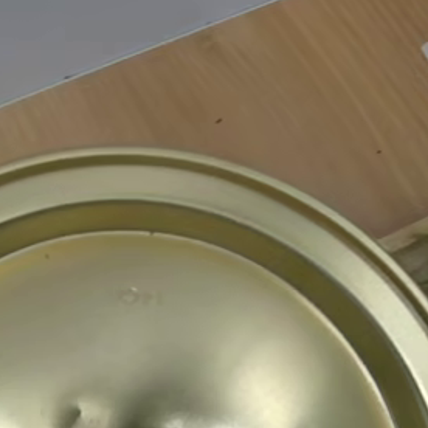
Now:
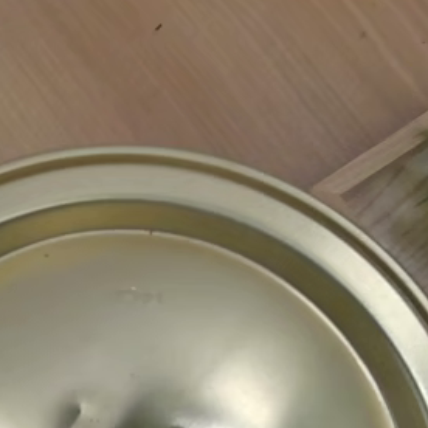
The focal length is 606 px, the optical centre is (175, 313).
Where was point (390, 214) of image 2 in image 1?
hidden
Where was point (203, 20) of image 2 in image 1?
[255, 121]
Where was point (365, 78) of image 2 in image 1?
[376, 185]
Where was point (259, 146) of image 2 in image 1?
hidden
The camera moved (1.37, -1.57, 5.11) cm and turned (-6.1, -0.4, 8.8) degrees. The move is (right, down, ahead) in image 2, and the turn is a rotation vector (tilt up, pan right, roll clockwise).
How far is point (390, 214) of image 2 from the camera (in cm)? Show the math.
Same point in image 1: hidden, so can't triangulate
Estimated depth ~ 22.7 cm
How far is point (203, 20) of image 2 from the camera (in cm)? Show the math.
Same point in image 1: (255, 121)
Lens distortion: small
Without the rotation = (255, 121) rotated by (6.1, 0.4, -8.8) degrees = (226, 36)
Parallax in x = 226 - 203 = 23 px
Pixels from centre = 226 - 175 = 51 px
Depth = (focal length * move right - pixels from centre * move ahead) / parallax = (606 * 1.37 - 51 * 5.11) / 23 = (830.22 - 260.61) / 23 = 569.61 / 23 = 24.8 cm
